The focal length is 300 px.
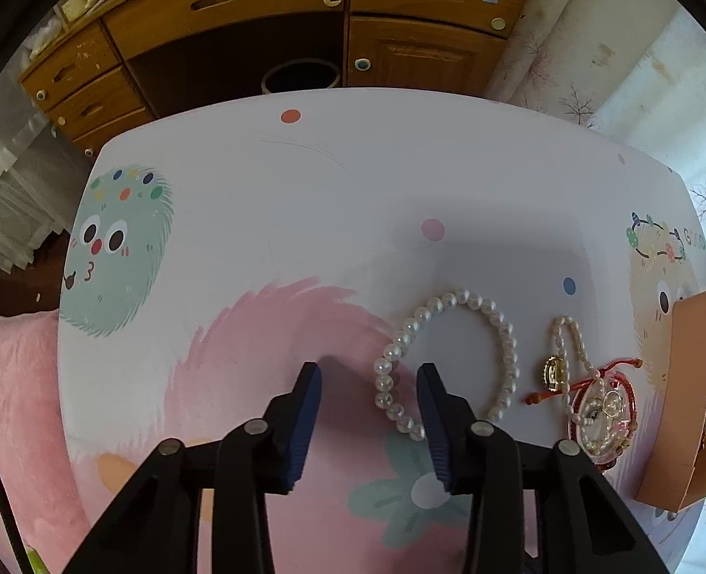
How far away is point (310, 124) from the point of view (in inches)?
6.43

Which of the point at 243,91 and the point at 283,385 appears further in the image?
the point at 243,91

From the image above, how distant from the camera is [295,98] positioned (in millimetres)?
170

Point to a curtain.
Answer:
(633,65)

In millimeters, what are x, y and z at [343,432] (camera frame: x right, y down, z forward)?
(-5, 65, 122)

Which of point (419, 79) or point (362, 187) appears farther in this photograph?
point (419, 79)

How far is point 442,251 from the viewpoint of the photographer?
14.4cm

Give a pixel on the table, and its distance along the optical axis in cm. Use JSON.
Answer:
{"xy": [270, 211], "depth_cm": 14.8}

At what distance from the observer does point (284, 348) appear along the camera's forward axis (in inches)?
5.16

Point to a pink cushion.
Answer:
[13,405]

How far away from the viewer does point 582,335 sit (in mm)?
135

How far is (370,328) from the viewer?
0.134 metres

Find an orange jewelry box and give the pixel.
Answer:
[691,400]

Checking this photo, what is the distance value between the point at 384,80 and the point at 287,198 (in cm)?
59.6

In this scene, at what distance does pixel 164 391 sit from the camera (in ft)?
0.404

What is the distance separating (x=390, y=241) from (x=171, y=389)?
0.440 ft

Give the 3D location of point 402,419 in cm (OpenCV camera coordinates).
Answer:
(2.2, 5.9, 12.3)

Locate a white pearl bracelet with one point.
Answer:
(463, 308)

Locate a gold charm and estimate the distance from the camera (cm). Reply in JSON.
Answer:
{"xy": [553, 374], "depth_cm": 12.7}

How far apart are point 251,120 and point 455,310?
0.169m

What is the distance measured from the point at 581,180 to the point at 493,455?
209mm

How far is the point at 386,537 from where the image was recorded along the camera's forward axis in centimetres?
10.8
